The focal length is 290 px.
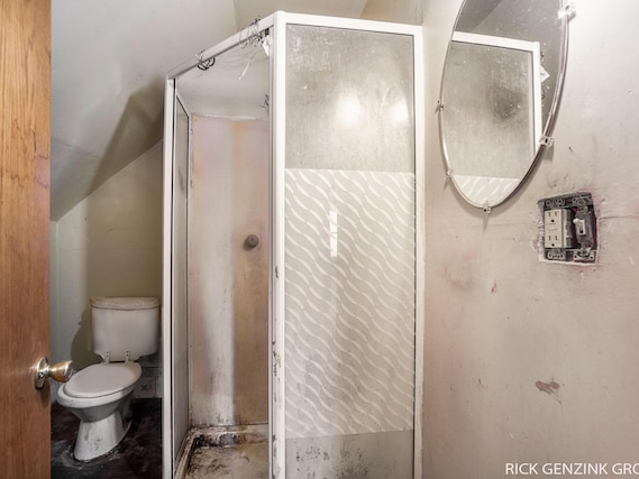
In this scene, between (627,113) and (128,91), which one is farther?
(128,91)

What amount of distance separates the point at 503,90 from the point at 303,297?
785 mm

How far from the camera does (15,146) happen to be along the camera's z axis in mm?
497

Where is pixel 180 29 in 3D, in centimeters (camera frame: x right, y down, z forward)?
(-66, -99, 135)

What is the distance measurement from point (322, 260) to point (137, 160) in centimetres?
180

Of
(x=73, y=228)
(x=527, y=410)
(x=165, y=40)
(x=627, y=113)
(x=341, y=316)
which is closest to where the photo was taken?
(x=627, y=113)

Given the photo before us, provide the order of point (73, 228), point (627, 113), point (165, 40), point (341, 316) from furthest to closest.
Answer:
1. point (73, 228)
2. point (165, 40)
3. point (341, 316)
4. point (627, 113)

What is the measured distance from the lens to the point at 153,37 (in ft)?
4.27

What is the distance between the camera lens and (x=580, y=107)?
0.52 metres

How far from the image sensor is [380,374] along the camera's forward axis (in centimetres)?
101

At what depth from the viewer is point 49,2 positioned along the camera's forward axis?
61 cm

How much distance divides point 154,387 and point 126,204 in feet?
4.36

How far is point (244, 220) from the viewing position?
72.3 inches

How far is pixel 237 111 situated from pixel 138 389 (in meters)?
2.04

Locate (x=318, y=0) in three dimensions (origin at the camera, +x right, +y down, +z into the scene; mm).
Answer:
(-9, -1186, 1434)

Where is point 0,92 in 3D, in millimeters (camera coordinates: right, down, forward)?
(-524, -241, 462)

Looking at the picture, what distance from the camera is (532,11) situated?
0.61 m

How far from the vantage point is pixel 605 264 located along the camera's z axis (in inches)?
18.9

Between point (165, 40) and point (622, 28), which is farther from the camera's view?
point (165, 40)

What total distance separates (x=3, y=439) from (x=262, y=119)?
5.77 ft

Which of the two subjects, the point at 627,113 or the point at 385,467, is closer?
the point at 627,113

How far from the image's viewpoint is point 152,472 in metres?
1.47

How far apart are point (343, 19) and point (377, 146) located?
44 cm
